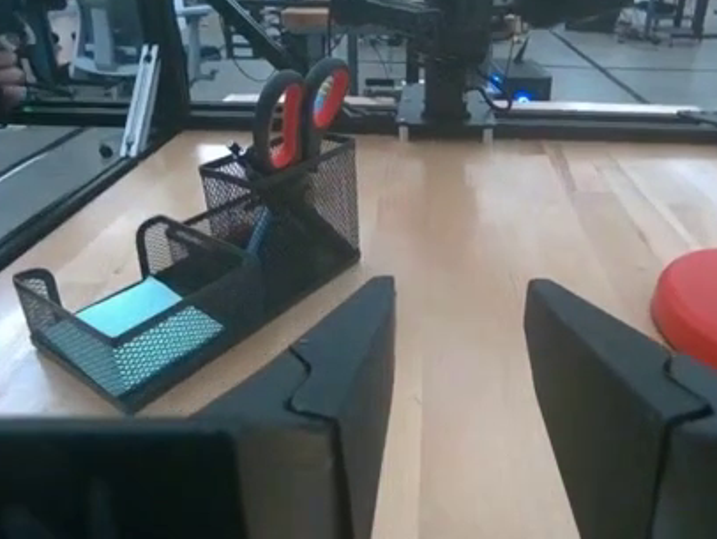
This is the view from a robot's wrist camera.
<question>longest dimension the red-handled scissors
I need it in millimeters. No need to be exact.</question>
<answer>I'd say 77mm.</answer>
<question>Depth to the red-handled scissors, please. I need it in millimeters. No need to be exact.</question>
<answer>About 348mm.</answer>
